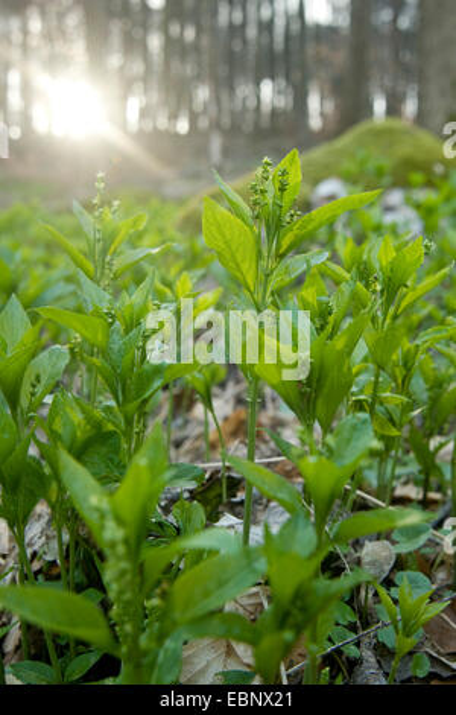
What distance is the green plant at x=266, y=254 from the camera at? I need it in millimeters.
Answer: 483
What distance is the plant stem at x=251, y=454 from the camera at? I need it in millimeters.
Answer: 487
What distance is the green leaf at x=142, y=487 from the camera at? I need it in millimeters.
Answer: 378
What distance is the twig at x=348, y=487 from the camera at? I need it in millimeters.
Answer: 554
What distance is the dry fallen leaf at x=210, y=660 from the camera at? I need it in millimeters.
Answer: 505
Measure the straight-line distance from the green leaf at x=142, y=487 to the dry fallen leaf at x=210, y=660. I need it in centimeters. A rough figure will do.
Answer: 17
